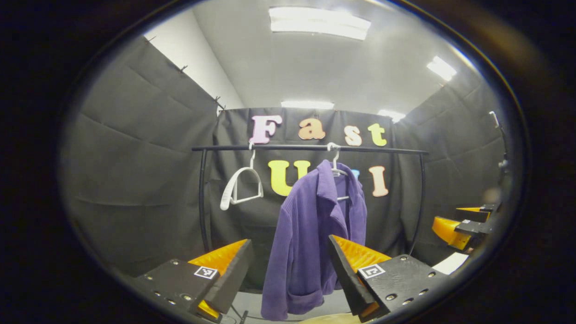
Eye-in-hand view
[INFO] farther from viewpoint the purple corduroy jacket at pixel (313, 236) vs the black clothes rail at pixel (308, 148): black clothes rail
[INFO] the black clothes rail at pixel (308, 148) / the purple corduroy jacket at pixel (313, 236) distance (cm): 31.0
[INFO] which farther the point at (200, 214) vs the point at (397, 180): point at (397, 180)
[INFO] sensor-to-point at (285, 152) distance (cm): 120.5
